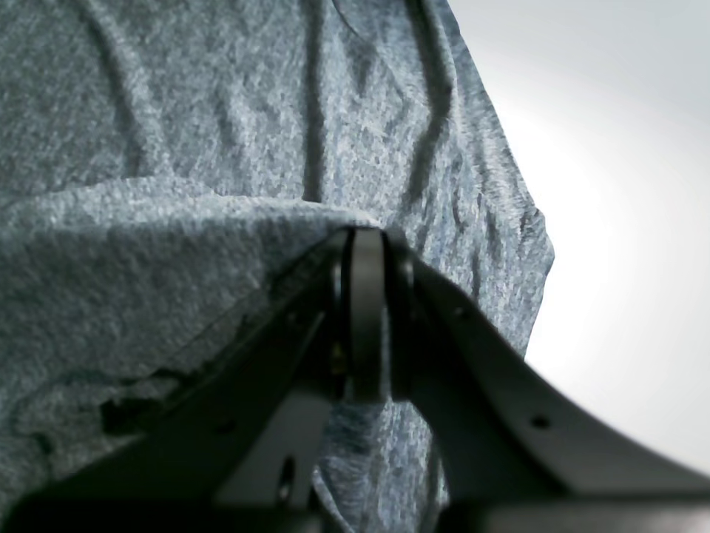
<question>Need to know the nearer one: the spot at (506, 139) or the spot at (184, 186).</question>
<answer>That would be the spot at (184, 186).</answer>
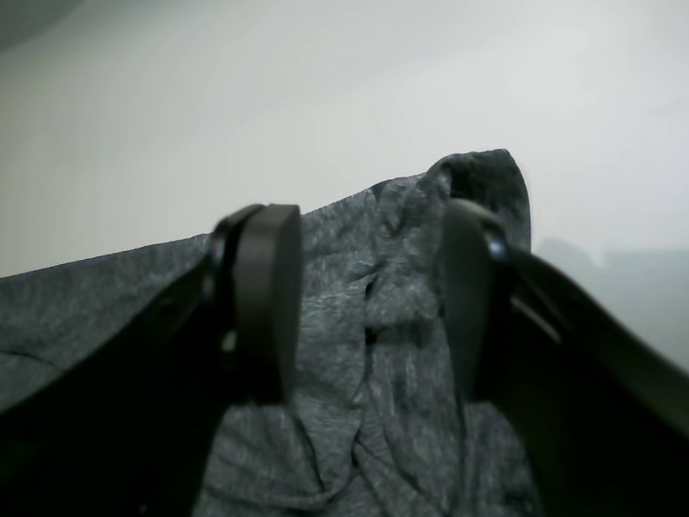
<question>Need to know the nearer one: the spot at (562, 146) or the spot at (175, 244).</question>
<answer>That would be the spot at (562, 146).</answer>
